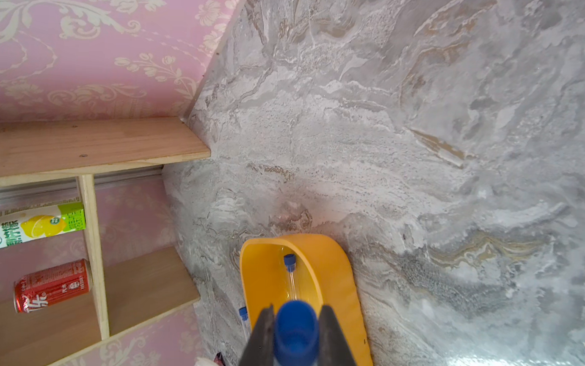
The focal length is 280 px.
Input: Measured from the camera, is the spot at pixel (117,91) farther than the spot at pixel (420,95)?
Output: yes
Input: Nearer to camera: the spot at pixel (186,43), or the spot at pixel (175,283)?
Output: the spot at pixel (186,43)
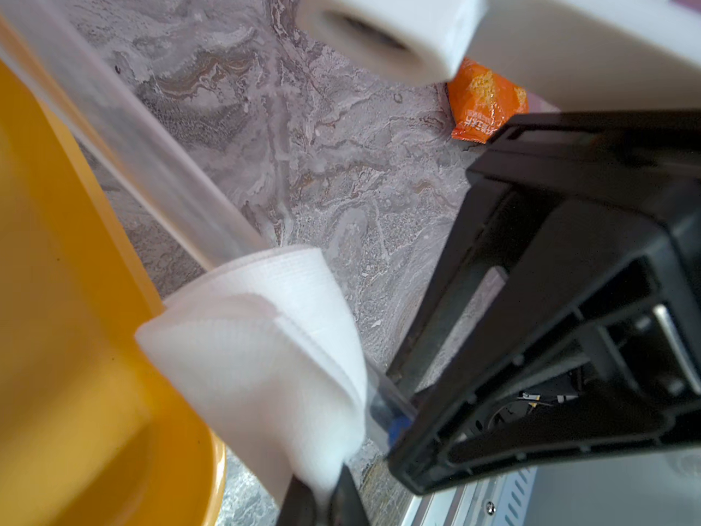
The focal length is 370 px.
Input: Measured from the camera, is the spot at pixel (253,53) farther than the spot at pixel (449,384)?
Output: yes
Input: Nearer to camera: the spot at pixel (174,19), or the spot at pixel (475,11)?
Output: the spot at pixel (475,11)
